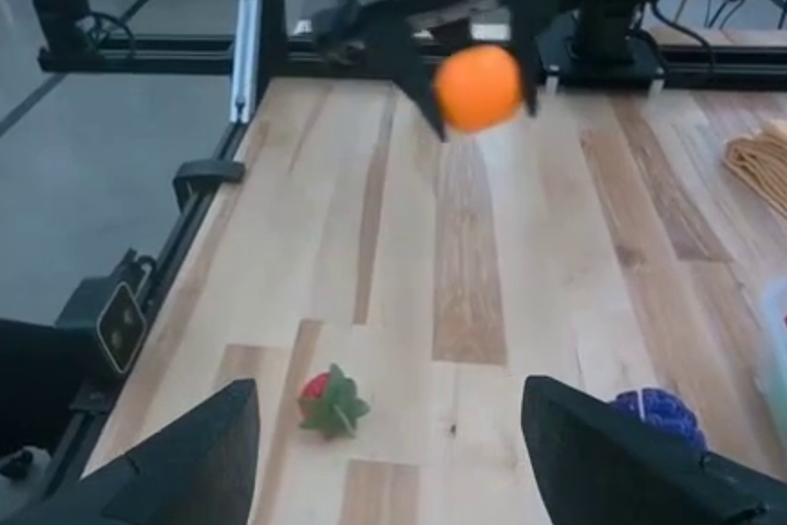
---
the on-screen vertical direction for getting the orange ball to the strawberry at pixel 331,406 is down
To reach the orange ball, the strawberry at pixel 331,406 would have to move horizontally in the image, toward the right.
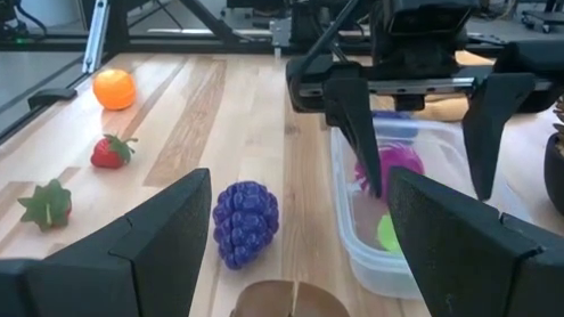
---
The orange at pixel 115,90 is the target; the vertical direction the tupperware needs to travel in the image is up.
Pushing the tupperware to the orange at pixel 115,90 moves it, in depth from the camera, farther
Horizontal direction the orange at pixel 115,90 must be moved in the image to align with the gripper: right.
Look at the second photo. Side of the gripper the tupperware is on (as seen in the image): right
